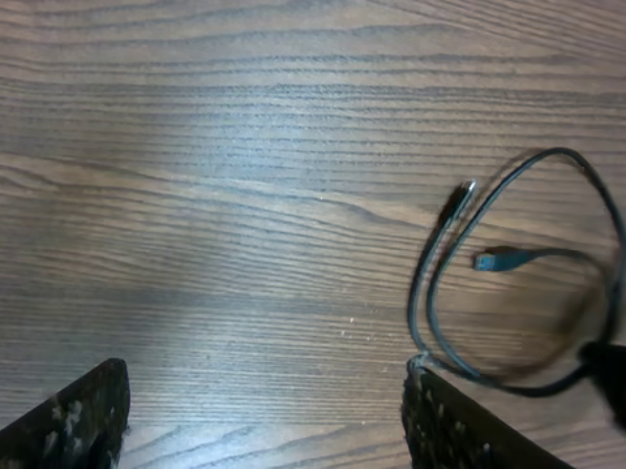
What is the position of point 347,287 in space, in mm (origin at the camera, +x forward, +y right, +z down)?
(292, 23, 36)

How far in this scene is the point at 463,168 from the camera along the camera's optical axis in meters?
0.307

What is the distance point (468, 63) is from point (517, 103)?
0.048 meters

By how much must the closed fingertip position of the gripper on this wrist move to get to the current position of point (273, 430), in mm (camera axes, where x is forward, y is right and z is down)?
(196, -18, 102)

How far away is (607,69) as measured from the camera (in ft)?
1.093

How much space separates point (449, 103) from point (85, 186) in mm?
239

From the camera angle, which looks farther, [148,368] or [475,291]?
[475,291]

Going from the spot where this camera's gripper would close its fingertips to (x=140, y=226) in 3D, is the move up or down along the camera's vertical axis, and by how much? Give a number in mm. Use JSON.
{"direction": "up", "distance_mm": 39}

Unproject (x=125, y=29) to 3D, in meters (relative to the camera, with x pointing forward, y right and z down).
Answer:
(0.227, -0.105, -0.115)

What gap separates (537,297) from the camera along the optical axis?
1.133ft

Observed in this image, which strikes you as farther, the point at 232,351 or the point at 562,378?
the point at 562,378

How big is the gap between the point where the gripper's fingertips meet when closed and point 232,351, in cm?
18.8

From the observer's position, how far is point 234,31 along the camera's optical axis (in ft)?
0.805

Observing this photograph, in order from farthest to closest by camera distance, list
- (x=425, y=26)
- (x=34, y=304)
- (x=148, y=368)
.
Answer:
(x=425, y=26)
(x=148, y=368)
(x=34, y=304)

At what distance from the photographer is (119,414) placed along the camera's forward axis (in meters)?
0.086

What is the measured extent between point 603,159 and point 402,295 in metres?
0.192

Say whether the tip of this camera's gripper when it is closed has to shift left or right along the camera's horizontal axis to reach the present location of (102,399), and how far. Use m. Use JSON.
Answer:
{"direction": "left", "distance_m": 0.030}

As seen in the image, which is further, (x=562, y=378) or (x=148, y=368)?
(x=562, y=378)

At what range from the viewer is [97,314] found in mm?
243

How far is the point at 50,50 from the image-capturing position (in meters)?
0.216

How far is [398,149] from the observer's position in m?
0.289

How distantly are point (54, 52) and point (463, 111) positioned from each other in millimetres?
258

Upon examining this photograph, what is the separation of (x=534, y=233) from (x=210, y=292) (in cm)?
24.4

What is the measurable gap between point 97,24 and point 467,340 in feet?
1.064

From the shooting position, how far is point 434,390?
83 millimetres

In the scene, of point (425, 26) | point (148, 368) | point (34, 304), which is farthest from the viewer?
point (425, 26)

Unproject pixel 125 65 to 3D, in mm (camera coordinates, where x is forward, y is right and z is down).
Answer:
(229, -106, -95)
